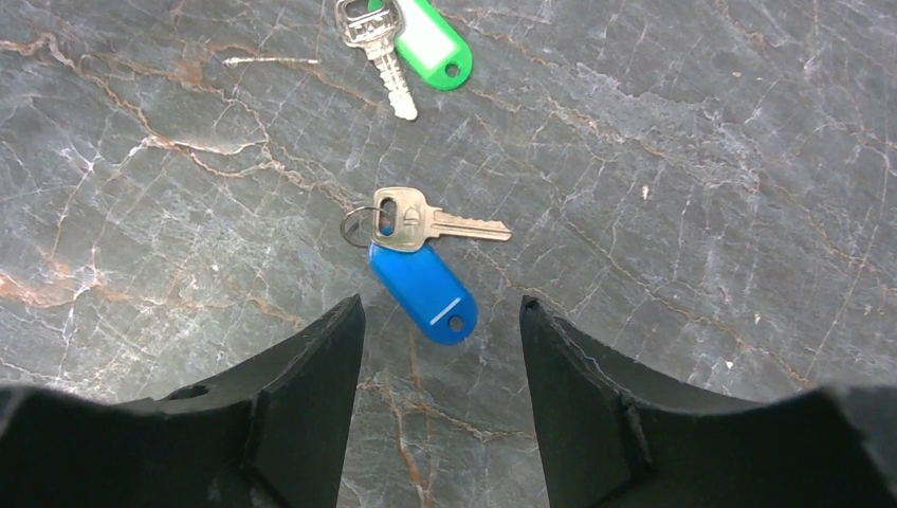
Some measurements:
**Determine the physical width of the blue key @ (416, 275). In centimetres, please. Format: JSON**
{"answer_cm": 2.1}

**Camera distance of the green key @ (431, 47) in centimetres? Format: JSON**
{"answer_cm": 17.6}

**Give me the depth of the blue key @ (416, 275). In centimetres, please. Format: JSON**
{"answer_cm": 16.4}

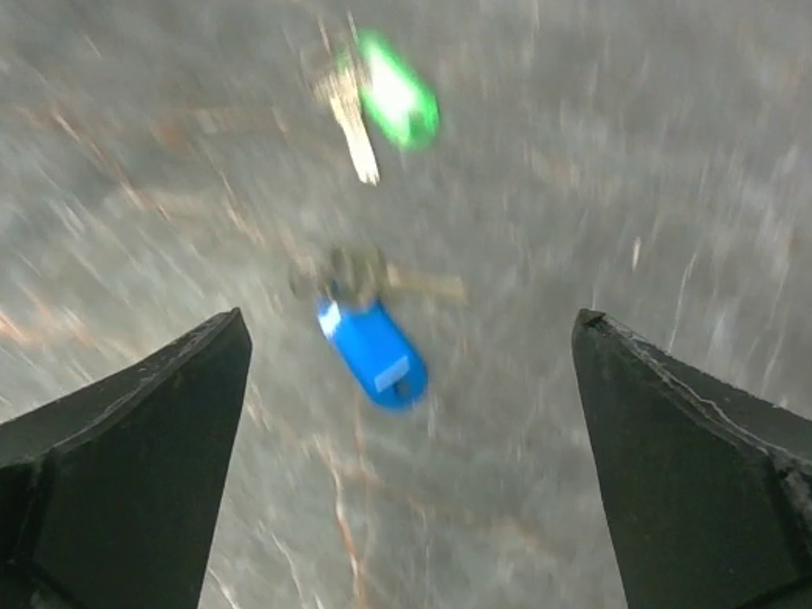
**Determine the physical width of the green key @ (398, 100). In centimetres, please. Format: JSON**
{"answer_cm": 2.4}

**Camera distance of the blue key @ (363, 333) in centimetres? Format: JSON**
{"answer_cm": 23.7}

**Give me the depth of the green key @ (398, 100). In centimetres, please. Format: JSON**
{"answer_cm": 25.5}

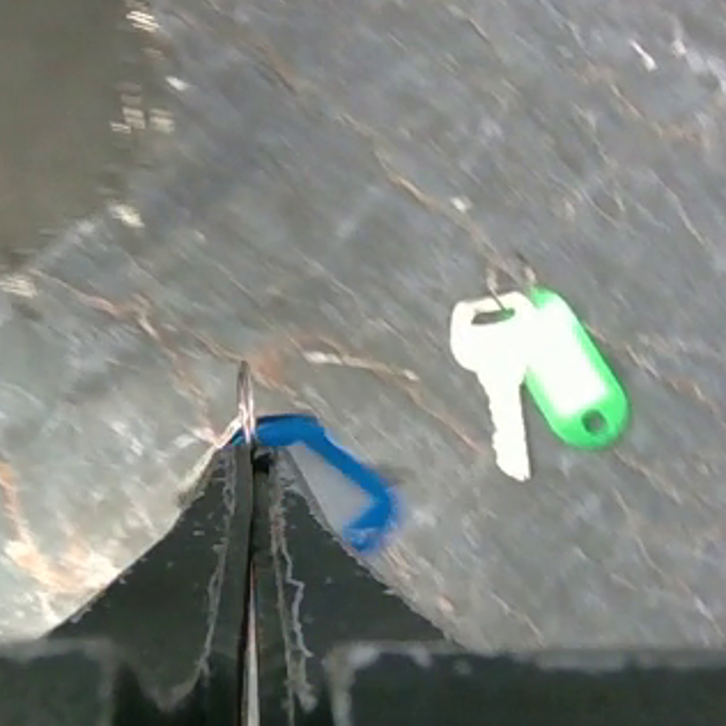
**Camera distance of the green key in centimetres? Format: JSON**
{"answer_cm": 27.8}

